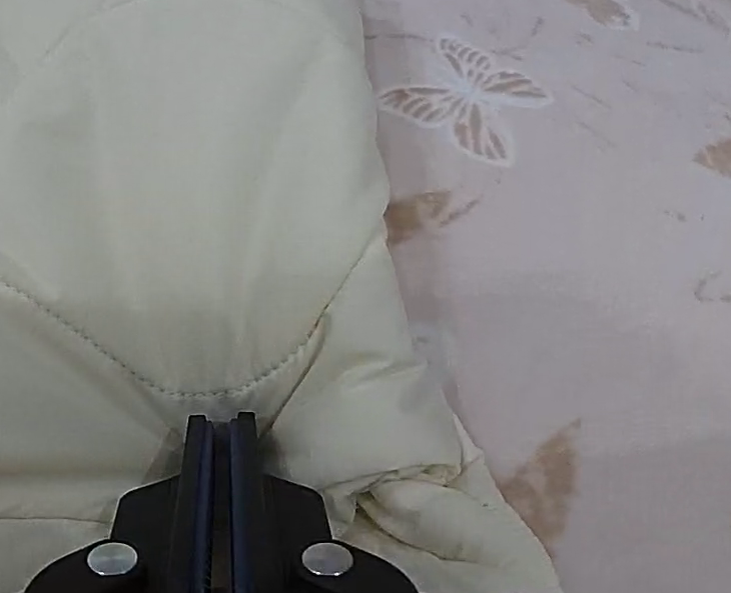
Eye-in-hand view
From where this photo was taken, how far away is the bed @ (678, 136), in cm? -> 22.5
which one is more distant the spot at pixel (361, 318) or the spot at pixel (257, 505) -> spot at pixel (361, 318)
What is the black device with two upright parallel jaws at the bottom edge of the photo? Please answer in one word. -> Gripper
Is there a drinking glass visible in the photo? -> No, there is no drinking glass visible in the photo.
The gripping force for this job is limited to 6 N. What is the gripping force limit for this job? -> The gripping force limit for this job is 6 N.
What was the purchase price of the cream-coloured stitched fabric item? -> The purchase price cannot be determined from the photo.
